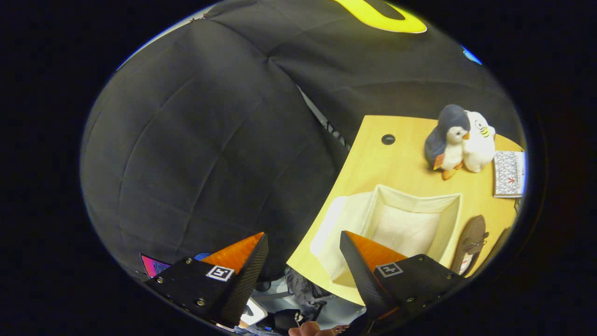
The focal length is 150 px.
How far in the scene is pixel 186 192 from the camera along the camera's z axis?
0.51 metres

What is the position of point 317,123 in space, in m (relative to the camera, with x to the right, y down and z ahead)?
(0.083, -0.353, 0.885)

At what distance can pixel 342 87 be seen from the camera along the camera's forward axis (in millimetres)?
591

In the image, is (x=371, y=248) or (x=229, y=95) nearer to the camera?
(x=371, y=248)

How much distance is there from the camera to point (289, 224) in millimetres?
964

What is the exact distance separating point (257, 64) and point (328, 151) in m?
0.75

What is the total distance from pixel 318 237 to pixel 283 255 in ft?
2.38

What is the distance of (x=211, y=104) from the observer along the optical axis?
485 mm

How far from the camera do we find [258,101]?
0.61 metres

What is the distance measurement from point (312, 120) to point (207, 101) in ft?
1.90

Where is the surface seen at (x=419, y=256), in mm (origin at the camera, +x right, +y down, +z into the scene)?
(77, 64, 65)

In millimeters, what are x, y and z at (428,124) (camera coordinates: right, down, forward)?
(494, -224, 428)

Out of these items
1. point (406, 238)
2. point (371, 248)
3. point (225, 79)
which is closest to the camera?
point (371, 248)

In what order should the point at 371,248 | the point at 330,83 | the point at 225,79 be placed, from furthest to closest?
the point at 330,83
the point at 225,79
the point at 371,248

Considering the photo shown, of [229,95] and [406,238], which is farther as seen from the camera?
[229,95]

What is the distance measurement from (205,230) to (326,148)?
90.0 cm

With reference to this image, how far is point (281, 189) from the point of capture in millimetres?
857

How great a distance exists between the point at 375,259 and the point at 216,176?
26.52 inches

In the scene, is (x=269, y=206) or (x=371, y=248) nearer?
(x=371, y=248)

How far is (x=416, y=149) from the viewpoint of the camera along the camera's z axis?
42.9cm

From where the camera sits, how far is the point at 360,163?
0.56 metres

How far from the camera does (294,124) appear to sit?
0.77 m

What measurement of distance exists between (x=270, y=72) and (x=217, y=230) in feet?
3.10
